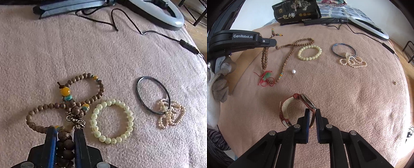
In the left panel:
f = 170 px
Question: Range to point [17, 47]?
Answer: 21.6 centimeters.

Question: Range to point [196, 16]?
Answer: 172.9 centimeters.

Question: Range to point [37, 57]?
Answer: 22.0 centimeters.

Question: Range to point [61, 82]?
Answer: 21.4 centimeters.

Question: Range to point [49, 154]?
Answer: 8.4 centimeters.

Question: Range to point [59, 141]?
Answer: 11.2 centimeters.

